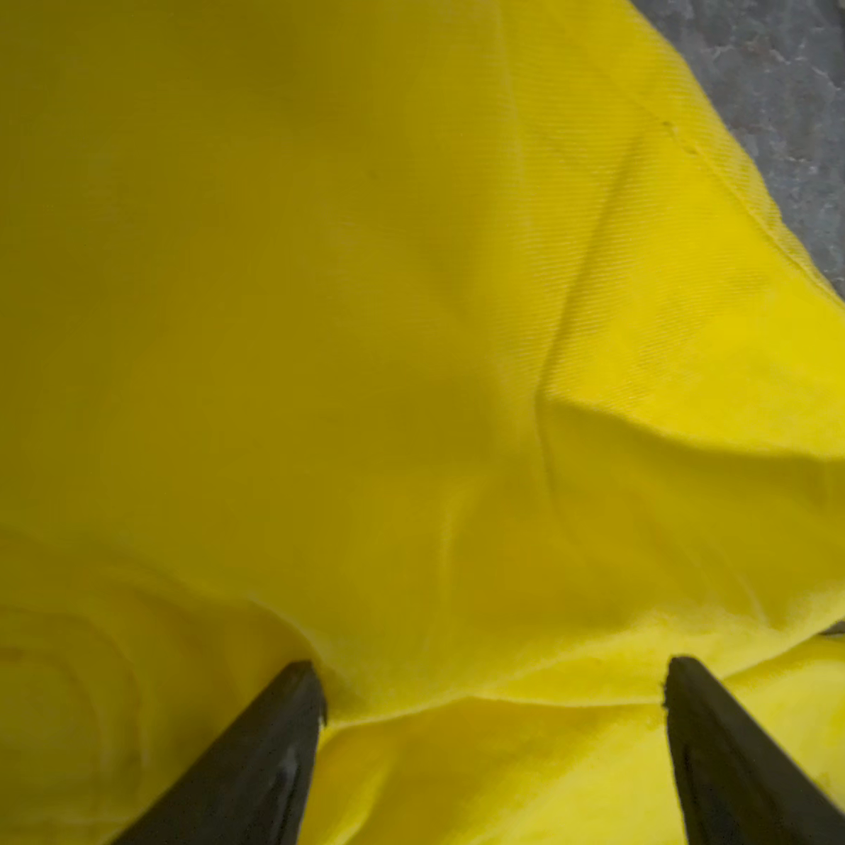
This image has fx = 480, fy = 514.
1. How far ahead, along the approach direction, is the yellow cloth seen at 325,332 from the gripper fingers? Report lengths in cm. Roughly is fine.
3
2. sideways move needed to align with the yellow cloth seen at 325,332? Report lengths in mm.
31 to the left
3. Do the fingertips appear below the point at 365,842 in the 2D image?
no
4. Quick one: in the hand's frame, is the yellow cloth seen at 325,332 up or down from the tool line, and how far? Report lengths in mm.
59 up
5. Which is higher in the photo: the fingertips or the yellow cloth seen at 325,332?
the yellow cloth seen at 325,332
